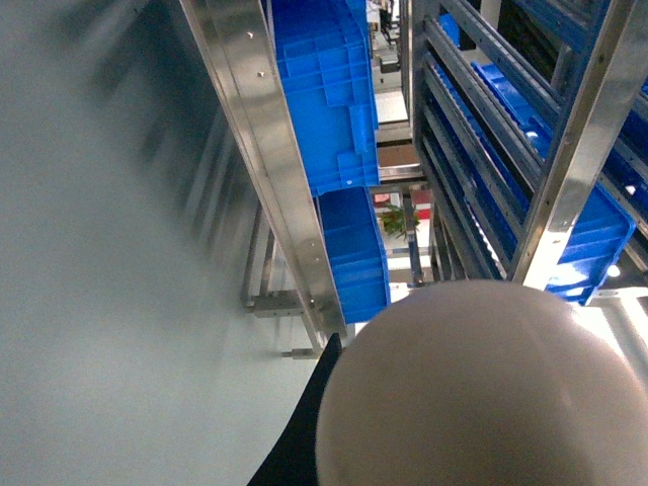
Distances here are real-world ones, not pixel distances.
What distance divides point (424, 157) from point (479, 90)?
667 mm

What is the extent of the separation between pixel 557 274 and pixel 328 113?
2.345 feet

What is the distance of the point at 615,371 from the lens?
0.254 feet

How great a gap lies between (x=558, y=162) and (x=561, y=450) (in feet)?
2.513

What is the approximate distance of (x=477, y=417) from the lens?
72 mm

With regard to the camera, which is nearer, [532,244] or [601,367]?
[601,367]

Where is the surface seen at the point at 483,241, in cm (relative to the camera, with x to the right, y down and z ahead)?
(47.9, -5.0, 129.7)

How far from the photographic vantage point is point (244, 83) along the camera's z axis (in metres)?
0.614

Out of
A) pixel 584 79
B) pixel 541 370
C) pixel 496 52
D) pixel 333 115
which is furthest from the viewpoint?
pixel 496 52

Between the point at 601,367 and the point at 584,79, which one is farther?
the point at 584,79

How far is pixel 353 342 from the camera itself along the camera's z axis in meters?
0.095

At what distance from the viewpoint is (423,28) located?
1.411m

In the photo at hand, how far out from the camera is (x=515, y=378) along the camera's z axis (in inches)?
2.96

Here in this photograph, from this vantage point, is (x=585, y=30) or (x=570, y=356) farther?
(x=585, y=30)

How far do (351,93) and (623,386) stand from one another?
70.6 centimetres

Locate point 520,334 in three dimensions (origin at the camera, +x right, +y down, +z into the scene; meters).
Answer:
(0.037, 0.015, 0.080)

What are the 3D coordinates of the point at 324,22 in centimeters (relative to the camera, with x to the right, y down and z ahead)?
(-1.4, -41.3, 71.2)

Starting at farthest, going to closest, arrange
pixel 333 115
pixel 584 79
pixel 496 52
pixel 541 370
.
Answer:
pixel 496 52
pixel 333 115
pixel 584 79
pixel 541 370

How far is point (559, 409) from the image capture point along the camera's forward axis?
0.236 ft

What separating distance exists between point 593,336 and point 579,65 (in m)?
0.668

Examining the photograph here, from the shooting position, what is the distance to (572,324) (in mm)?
83

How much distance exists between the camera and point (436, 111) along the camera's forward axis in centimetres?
157.7

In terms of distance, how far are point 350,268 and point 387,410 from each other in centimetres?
97.6
